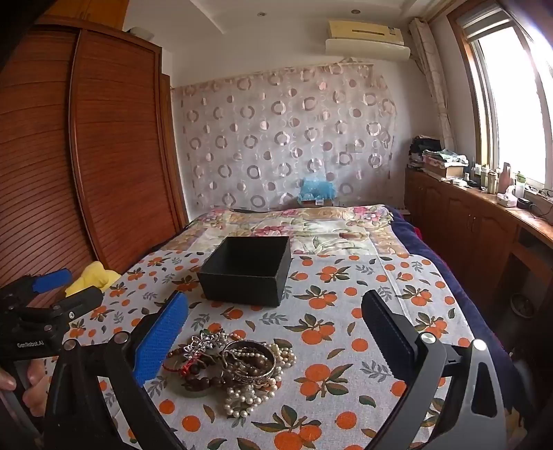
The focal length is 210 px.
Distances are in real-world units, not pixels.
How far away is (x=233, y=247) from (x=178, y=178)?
2204 mm

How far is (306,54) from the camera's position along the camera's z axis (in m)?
1.59

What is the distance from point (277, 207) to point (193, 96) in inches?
63.14

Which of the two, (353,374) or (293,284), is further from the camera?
(293,284)

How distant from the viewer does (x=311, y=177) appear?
83.87 inches

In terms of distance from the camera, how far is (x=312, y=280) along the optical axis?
0.36 meters

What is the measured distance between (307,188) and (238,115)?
1.06m

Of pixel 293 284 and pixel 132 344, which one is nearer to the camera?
pixel 132 344

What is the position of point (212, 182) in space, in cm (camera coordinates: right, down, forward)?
(-70.8, -57.0, 226.8)

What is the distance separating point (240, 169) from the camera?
85.49 inches

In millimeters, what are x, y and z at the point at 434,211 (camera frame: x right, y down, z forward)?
(1331, -181, 1420)

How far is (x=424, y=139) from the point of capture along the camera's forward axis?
5.086ft

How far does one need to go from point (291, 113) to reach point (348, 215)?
122.2cm

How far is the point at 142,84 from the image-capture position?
2.937 ft

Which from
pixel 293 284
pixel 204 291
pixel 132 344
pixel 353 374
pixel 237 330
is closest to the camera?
pixel 132 344

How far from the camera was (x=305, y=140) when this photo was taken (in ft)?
6.49

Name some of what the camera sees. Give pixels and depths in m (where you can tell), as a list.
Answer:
- open black box (247, 272)
- orange-print cloth (346, 312): 0.279 m
- floral quilt (294, 225): 1.347 m
- wooden counter (484, 215)

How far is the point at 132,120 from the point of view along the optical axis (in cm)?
90.1
